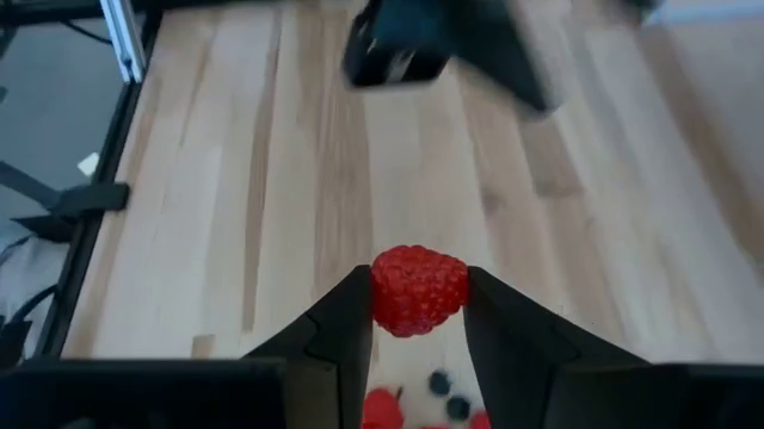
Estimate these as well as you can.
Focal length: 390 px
Measured across, the red raspberry @ x=420, y=285 comes to 2.3 centimeters.
The red raspberry @ x=420, y=285 sits 9.0 centimeters from the camera.
